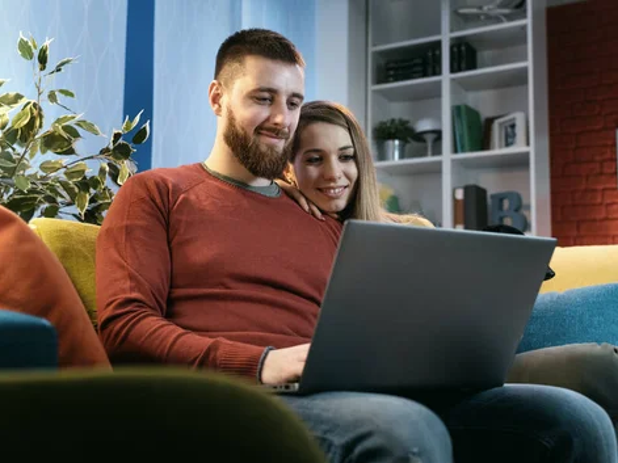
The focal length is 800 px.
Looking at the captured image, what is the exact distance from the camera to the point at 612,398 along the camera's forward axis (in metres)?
1.42

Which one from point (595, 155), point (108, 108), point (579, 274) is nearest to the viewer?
point (579, 274)

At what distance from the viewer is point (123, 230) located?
1.36m

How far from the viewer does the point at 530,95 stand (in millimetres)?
4216

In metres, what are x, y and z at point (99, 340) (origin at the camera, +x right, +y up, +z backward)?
(-0.32, -0.16, -1.20)

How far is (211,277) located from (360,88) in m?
3.43

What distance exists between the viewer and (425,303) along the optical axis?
0.99 meters

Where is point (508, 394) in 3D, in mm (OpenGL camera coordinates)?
(294, -240, -1178)

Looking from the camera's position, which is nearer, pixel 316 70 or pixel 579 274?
pixel 579 274

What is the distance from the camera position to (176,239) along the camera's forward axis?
1422mm

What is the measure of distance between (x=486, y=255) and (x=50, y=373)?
0.68m

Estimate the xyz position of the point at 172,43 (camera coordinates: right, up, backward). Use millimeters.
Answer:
(-543, 746, -3165)

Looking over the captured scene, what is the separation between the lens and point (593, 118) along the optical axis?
4460 millimetres

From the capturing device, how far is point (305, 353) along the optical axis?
1.10 m

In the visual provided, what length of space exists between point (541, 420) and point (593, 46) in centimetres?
386

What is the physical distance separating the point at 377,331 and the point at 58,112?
1.92m

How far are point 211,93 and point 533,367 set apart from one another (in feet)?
2.83

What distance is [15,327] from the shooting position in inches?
34.7

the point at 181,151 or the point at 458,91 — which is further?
the point at 458,91

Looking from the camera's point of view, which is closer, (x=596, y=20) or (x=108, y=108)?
(x=108, y=108)

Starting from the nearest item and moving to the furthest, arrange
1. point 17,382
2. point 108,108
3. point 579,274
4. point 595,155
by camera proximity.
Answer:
point 17,382
point 579,274
point 108,108
point 595,155

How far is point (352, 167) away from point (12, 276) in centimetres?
87

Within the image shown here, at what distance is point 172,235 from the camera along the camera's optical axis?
1434mm
